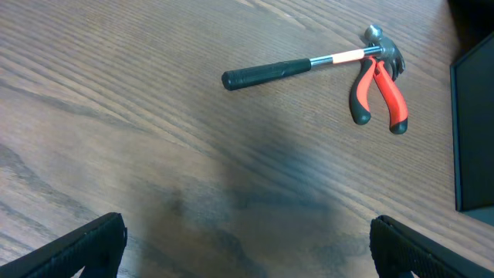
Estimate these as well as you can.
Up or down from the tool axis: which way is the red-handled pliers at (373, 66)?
up

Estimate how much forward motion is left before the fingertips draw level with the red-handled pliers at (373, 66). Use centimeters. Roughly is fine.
18 cm

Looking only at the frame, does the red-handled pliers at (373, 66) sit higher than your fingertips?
yes

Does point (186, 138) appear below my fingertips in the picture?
no

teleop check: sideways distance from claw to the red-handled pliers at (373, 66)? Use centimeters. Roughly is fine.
12 cm to the right

